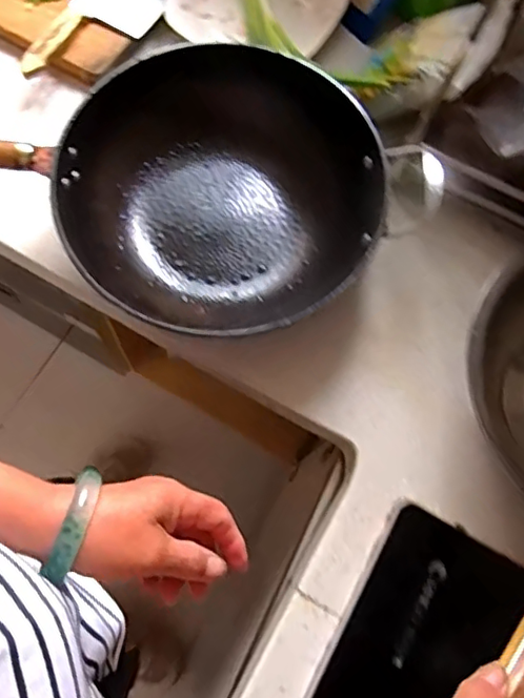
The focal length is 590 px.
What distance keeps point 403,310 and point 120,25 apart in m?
0.48

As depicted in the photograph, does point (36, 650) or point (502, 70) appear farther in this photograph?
point (502, 70)

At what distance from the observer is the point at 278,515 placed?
127.8cm

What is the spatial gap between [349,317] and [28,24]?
0.55m

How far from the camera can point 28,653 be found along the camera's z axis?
246 mm

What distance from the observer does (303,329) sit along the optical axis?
644 mm

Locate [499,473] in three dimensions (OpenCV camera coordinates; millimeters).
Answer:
(221, 116, 583)

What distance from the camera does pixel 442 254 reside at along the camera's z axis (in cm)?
67.7

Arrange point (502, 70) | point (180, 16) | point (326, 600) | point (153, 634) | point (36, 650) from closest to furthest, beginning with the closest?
point (36, 650) < point (326, 600) < point (502, 70) < point (180, 16) < point (153, 634)

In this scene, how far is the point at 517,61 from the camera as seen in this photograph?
61.6 centimetres

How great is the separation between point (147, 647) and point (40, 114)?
107.1 cm

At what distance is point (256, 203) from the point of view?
2.194 ft

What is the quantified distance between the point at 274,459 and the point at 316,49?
84.0 centimetres

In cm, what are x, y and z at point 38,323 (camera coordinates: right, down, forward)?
(-51.8, -6.0, 134.2)

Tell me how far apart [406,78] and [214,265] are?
28.6 cm

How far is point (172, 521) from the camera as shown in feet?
1.21

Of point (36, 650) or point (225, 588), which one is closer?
point (36, 650)

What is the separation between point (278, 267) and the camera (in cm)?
64.1

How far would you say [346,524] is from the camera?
576 millimetres

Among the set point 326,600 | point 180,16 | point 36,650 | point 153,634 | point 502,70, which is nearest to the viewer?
point 36,650

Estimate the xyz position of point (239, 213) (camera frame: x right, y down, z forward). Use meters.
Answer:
(-0.026, -0.154, 0.666)

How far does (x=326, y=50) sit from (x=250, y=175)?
0.19m

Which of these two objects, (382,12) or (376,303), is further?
(382,12)
